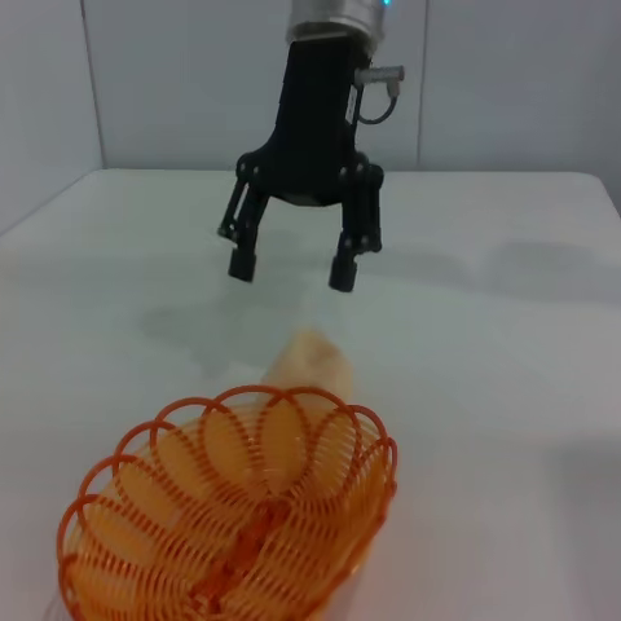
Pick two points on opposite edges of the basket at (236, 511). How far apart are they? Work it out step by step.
Actual size ≈ 14.8 cm
Edges: (74, 503), (390, 503)
Apparent size = 390 − 74 = 316 px
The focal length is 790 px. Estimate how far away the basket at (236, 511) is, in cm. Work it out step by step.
Depth = focal length × actual size ÷ apparent size = 790 × 14.8 ÷ 316 = 37.0 cm
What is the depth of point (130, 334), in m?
0.591
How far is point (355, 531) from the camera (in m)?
0.367
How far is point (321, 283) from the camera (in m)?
0.658
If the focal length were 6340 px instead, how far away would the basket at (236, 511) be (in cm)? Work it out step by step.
Depth = focal length × actual size ÷ apparent size = 6340 × 14.8 ÷ 316 = 296.9 cm
